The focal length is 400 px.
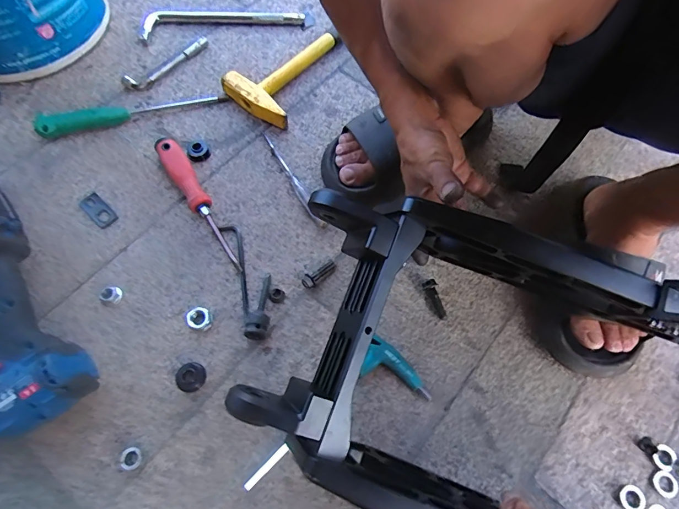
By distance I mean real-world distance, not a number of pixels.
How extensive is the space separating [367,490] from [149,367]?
26.3 cm

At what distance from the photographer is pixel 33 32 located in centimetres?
52.3

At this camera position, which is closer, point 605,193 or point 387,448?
point 387,448

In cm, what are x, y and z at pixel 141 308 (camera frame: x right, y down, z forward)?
(-22.6, 6.1, 45.8)

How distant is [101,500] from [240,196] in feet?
1.154

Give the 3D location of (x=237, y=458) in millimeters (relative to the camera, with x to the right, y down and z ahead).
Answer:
(-102, 204, 403)

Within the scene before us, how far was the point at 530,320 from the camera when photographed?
1.535 ft

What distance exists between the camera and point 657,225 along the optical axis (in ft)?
1.309

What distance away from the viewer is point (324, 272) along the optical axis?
487 mm

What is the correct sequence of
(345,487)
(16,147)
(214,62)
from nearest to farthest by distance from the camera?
(345,487) → (16,147) → (214,62)

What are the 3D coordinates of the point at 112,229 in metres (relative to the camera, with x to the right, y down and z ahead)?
(-0.281, -0.031, 0.497)

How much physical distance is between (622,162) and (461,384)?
1.335 feet

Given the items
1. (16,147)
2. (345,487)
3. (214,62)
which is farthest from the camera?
(214,62)

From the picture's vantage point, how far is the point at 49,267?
0.468m

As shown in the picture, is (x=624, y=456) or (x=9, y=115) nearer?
(x=624, y=456)

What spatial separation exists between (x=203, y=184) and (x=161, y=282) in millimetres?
141

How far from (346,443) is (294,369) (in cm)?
13.3

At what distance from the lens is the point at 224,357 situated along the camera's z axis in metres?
0.440

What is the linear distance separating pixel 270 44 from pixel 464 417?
1.938ft

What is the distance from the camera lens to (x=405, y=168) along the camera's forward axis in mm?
404

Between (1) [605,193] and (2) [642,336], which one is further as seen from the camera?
(1) [605,193]

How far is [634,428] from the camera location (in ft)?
1.401

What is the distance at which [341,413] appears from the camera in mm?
321
